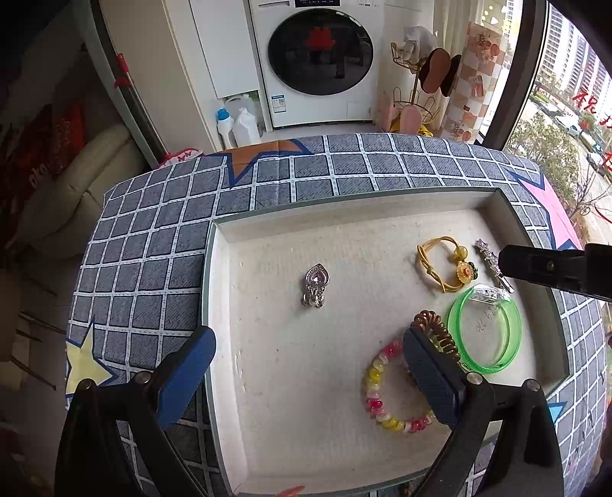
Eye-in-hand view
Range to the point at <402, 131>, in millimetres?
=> 1001
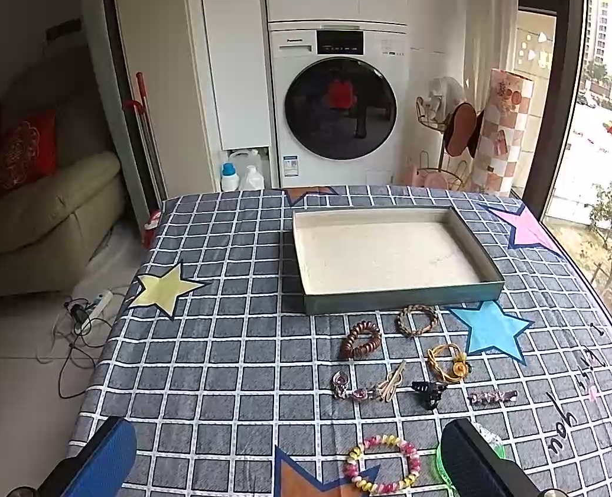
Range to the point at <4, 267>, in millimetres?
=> 1079
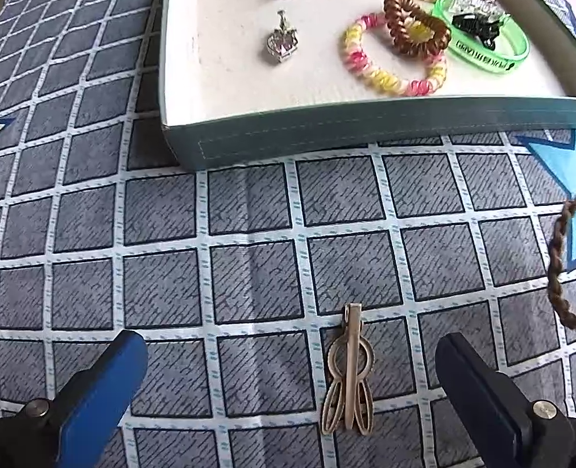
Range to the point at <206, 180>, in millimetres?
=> 164
